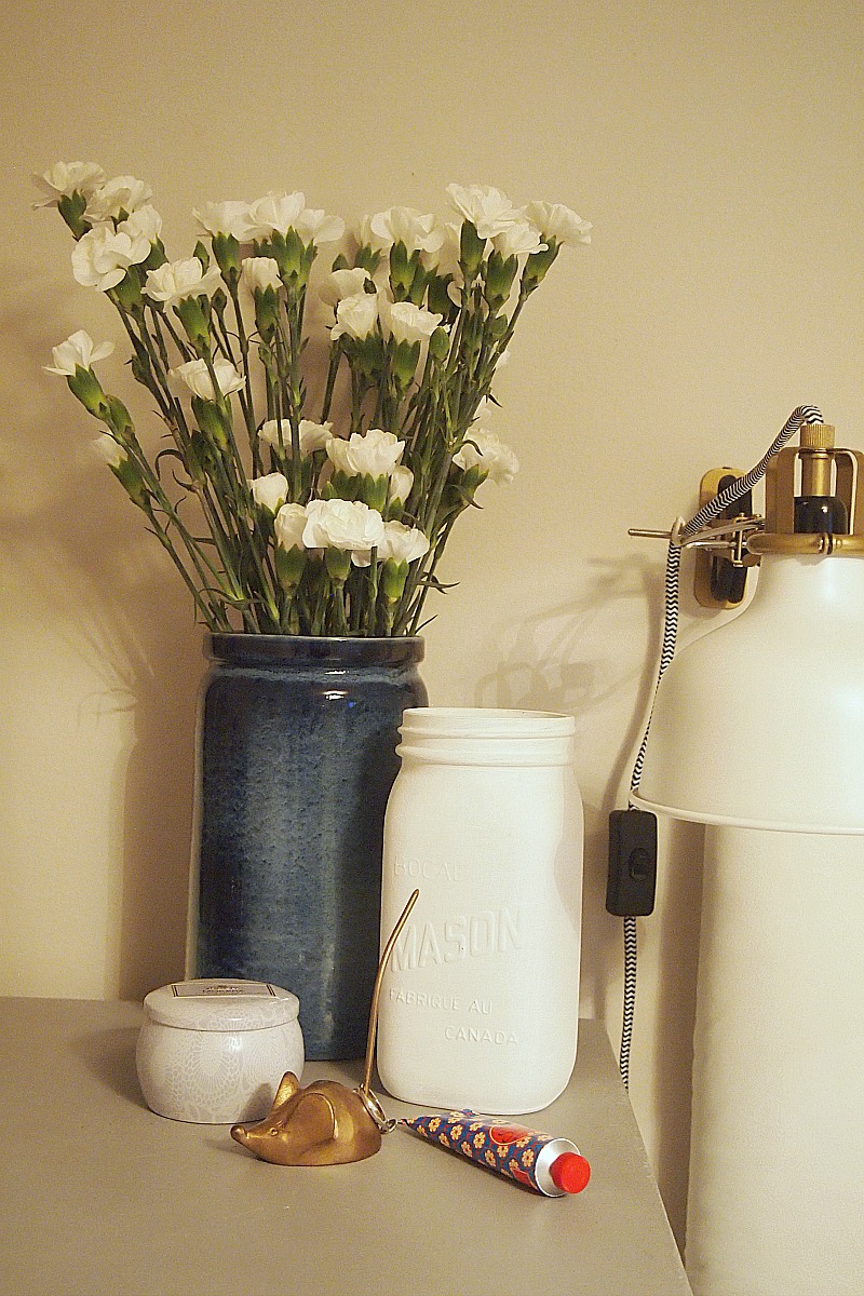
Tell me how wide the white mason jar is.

0.087 metres, roughly.

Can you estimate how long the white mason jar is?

0.174 metres.

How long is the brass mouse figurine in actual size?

Approximately 0.123 metres.

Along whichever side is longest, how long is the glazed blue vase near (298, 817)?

Around 0.195 metres long.

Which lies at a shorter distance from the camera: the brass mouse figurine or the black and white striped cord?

Should be the brass mouse figurine.

